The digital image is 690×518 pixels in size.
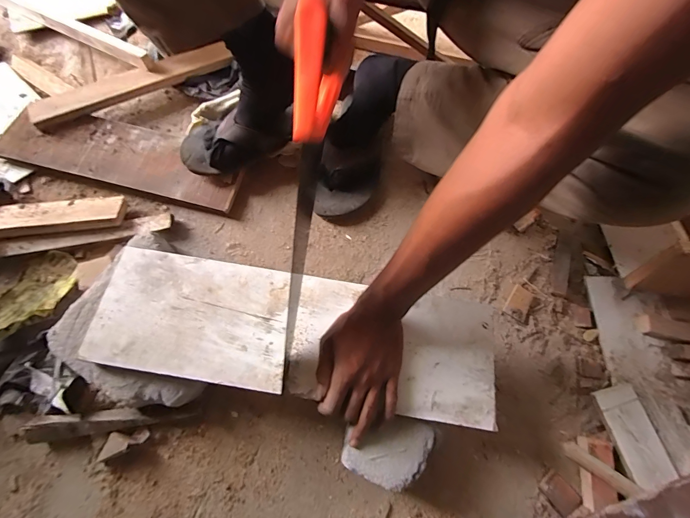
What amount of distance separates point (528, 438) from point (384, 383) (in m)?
0.242

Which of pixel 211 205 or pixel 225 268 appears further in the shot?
pixel 211 205

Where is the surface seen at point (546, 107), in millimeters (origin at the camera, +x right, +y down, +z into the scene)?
(119, -90, 197)

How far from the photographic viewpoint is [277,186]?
58.9cm

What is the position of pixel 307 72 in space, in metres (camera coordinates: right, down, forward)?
(-0.030, -0.151, 0.271)

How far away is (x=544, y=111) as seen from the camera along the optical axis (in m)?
0.199

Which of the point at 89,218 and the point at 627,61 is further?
the point at 89,218

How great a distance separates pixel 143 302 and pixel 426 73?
48.8 centimetres

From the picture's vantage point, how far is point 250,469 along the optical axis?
43.3 cm

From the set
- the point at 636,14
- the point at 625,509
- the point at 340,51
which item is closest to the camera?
the point at 636,14

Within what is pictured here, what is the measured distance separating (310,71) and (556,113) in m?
0.182

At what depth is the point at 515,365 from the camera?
0.490 m

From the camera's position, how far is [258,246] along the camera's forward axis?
1.792ft

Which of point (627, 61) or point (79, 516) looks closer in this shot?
point (627, 61)

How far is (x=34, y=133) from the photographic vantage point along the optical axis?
580 millimetres

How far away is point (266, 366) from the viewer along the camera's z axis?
0.400m

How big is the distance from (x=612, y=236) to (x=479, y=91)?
340 mm

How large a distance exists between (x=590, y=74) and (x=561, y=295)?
16.79 inches

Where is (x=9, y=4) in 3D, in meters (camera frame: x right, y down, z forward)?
(-0.708, -0.537, 0.705)

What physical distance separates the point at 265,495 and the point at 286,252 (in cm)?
33.3

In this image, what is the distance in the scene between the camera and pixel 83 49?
690 millimetres

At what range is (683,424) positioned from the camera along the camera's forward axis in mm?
462

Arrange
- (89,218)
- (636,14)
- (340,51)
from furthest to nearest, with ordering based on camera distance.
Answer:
(89,218), (340,51), (636,14)
